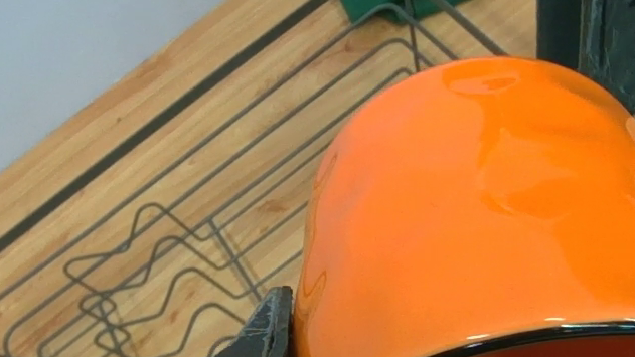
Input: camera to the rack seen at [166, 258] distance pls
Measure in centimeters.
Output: approx. 53.2 cm
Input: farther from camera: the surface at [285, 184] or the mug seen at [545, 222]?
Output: the surface at [285, 184]
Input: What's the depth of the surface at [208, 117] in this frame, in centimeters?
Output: approx. 59.4 cm
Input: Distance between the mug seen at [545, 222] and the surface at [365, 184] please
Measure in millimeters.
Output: approx. 38 mm
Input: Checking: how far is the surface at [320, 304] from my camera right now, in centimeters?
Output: approx. 10.9 cm
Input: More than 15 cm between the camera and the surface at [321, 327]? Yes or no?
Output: no
